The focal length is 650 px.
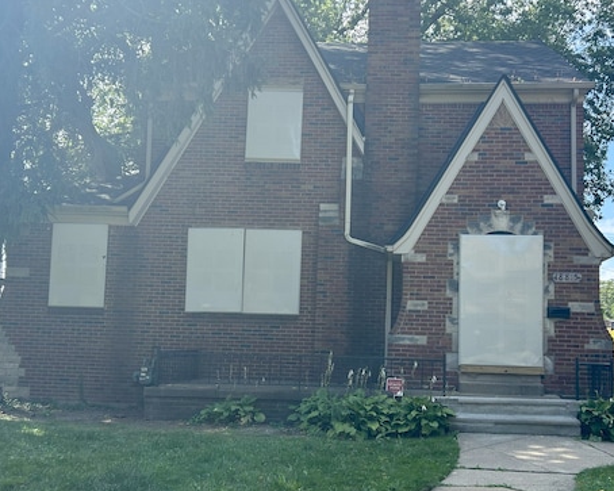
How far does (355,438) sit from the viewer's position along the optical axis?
27.3 ft

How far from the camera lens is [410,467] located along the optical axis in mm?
6508

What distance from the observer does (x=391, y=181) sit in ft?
40.8

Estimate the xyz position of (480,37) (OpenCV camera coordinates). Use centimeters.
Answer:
(587, -701, 2227)

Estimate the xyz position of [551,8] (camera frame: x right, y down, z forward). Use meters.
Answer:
(7.78, -7.52, 21.02)

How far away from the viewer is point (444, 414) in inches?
344

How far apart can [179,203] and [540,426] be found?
24.6ft

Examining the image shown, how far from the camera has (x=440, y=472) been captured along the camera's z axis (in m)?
6.36

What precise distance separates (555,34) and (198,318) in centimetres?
1581

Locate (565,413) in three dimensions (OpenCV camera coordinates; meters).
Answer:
(3.68, 2.38, 9.10)

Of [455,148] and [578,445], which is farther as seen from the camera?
[455,148]

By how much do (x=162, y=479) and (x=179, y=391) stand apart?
15.0ft

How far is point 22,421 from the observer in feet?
31.1

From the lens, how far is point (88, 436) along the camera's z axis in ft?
26.7

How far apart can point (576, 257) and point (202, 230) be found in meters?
6.63

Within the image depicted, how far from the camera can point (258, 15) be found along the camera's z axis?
1187cm

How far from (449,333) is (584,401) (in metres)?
2.21

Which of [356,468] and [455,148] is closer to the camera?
[356,468]

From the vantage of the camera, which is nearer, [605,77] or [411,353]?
[411,353]

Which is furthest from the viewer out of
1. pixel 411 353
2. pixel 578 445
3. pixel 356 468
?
pixel 411 353

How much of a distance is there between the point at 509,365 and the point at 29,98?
349 inches

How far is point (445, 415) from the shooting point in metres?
8.77

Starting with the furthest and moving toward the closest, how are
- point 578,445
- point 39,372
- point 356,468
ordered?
point 39,372
point 578,445
point 356,468
